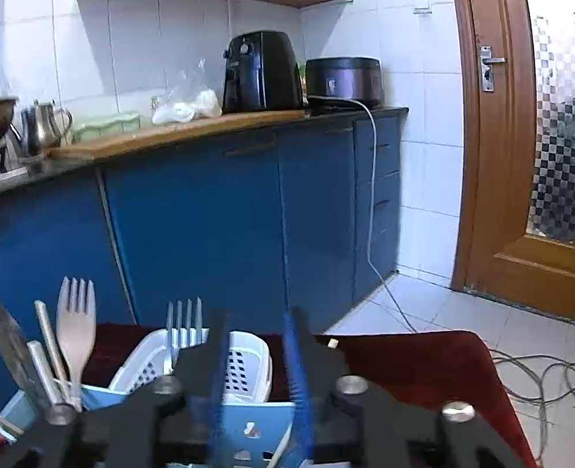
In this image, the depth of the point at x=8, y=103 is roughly 547 mm.
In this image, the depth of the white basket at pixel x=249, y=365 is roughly 328 mm.
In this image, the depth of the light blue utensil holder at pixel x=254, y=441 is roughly 191 mm.
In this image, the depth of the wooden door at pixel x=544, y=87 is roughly 976 mm.
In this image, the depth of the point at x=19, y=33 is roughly 707 mm.
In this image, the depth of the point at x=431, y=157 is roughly 1401 mm.
